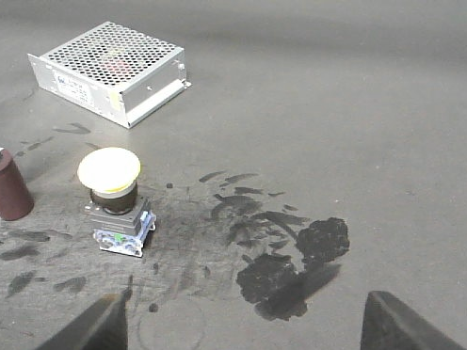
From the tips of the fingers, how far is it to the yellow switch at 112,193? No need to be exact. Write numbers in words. twenty centimetres
